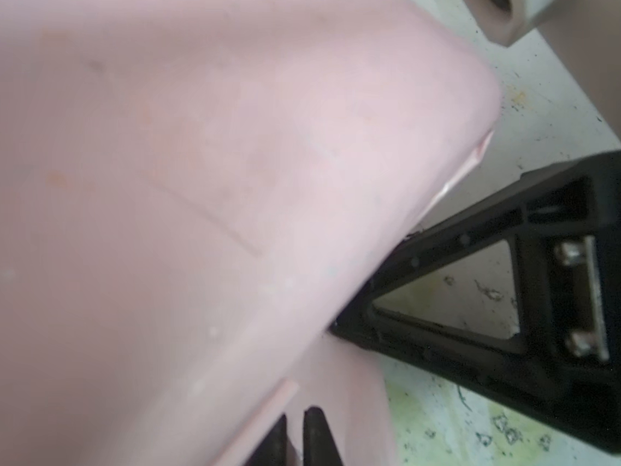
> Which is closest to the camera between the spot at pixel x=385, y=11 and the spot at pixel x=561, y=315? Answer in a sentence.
The nearer one is the spot at pixel x=385, y=11.
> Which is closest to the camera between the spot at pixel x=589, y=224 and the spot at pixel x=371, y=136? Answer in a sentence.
The nearer one is the spot at pixel x=371, y=136.
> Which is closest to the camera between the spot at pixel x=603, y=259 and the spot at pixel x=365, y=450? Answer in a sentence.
The nearer one is the spot at pixel x=603, y=259.
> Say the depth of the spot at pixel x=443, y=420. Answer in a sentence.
It's 12.9 centimeters away.
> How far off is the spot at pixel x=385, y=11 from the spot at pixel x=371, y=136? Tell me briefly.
About 3.6 centimeters apart.
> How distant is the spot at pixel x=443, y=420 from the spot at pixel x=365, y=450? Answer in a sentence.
That's roughly 3.3 centimeters.
